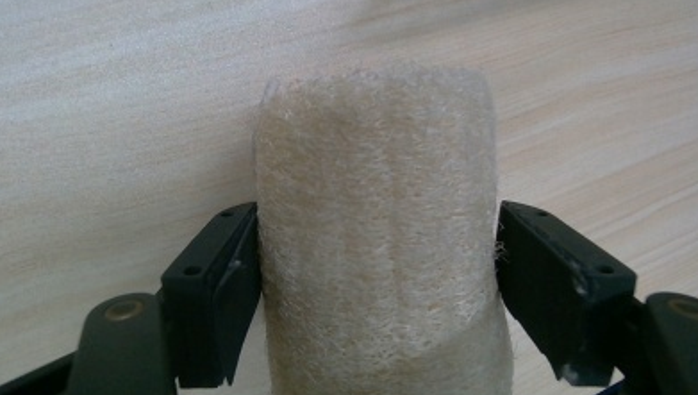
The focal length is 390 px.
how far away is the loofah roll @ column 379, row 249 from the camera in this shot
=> approx. 65 millimeters
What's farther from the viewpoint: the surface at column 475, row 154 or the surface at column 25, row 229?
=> the surface at column 25, row 229
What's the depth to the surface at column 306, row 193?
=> approx. 65 millimeters
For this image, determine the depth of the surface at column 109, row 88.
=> approx. 107 millimeters
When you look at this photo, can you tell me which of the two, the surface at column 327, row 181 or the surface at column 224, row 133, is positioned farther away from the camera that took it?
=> the surface at column 224, row 133
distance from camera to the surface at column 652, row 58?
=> approx. 166 millimeters
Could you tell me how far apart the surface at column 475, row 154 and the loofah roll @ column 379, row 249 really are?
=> approx. 23 millimeters
